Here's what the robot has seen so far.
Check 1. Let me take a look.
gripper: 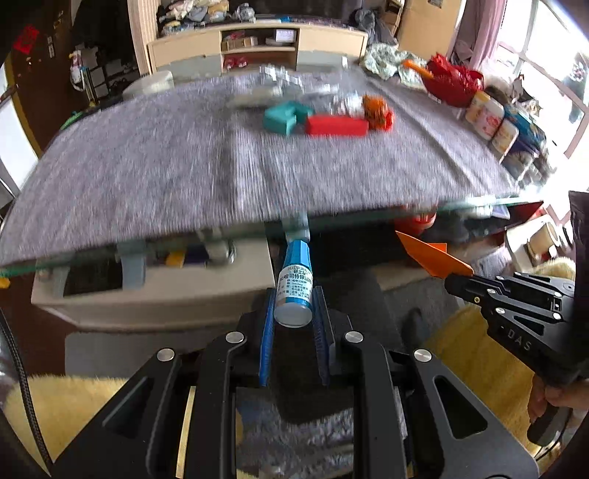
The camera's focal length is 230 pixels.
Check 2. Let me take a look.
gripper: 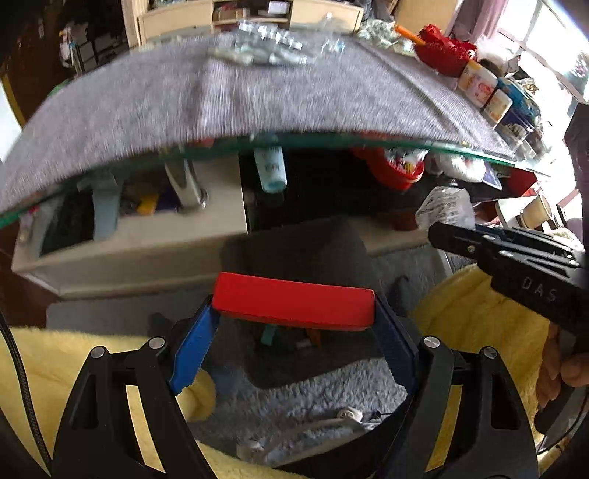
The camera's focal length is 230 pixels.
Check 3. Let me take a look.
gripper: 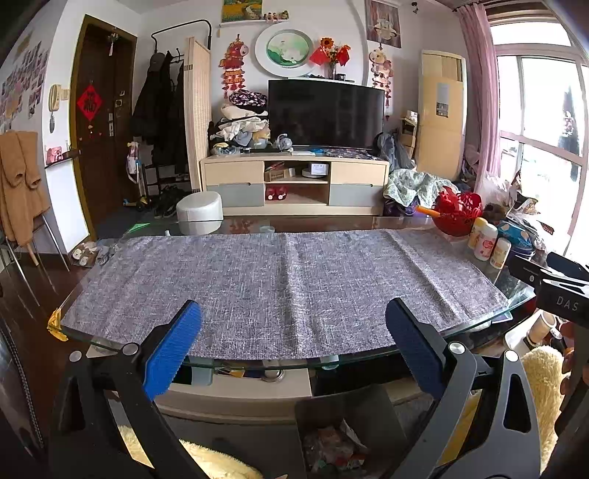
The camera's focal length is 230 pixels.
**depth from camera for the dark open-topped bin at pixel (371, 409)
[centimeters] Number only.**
32.7

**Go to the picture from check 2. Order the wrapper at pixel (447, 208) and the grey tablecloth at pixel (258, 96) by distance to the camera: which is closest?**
wrapper

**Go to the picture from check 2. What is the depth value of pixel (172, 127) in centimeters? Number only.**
15.1

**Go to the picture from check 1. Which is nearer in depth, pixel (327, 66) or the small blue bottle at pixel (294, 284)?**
small blue bottle at pixel (294, 284)

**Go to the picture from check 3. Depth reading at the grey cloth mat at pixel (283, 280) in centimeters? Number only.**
45.2

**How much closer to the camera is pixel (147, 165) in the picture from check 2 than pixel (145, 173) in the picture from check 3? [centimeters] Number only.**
169.9

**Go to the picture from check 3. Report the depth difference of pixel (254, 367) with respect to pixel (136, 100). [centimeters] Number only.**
-131.0

